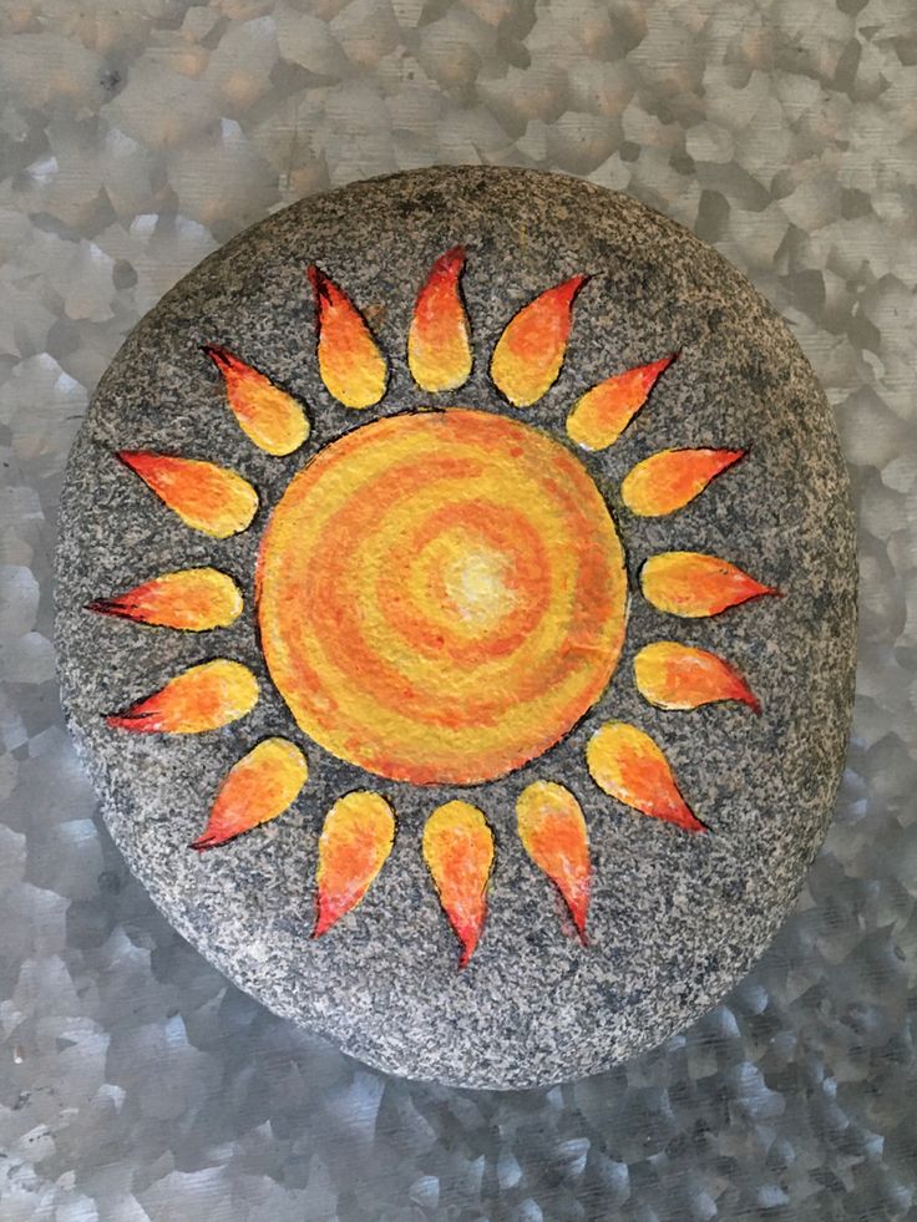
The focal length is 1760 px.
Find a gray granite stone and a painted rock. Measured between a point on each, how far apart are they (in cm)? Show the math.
Gray granite stone: pixel (712, 748), depth ≈ 19.8 cm
Painted rock: pixel (462, 623), depth ≈ 19.8 cm
Difference in the image plane ≈ 3.1 cm
Depth difference = 19.8 - 19.8 = 0.0 cm
Total distance = sqrt(difference in the image plane^2 + depth difference^2) = sqrt(3.1^2 + 0.0^2) = 3.1 cm
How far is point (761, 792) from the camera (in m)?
0.199
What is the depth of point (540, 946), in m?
0.195
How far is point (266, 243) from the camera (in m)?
0.206
